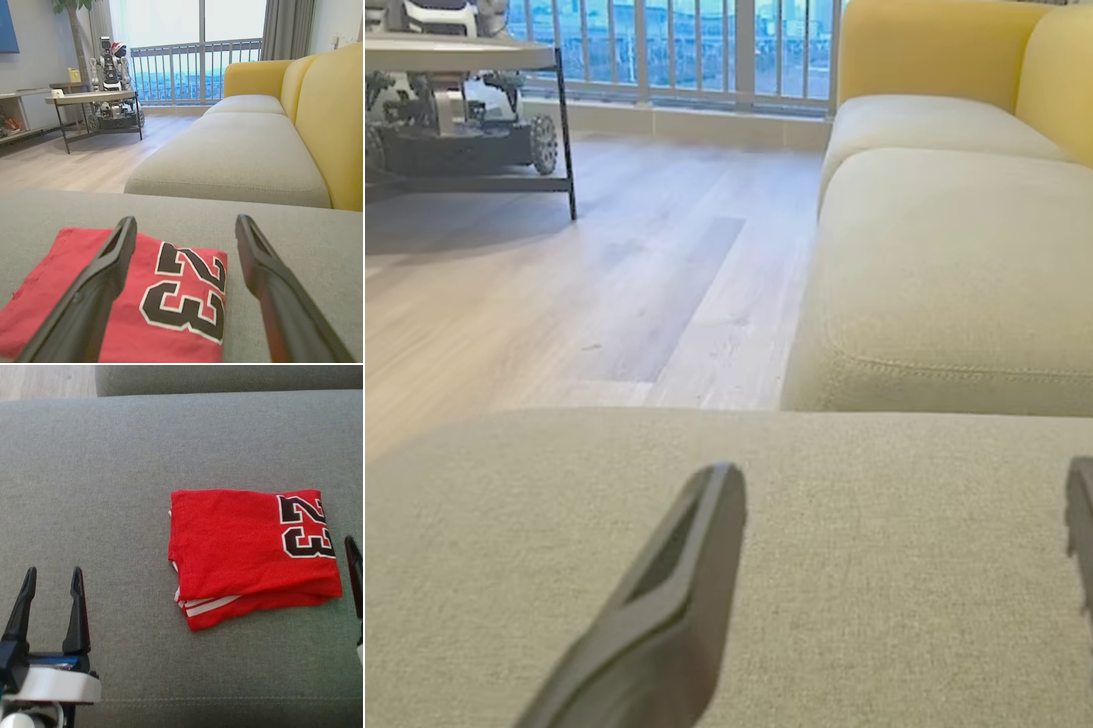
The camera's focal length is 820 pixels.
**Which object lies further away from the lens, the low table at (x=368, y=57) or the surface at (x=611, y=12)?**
the surface at (x=611, y=12)

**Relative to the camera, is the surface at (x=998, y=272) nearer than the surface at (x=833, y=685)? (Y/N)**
N

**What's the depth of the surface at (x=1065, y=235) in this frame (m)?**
0.949 m

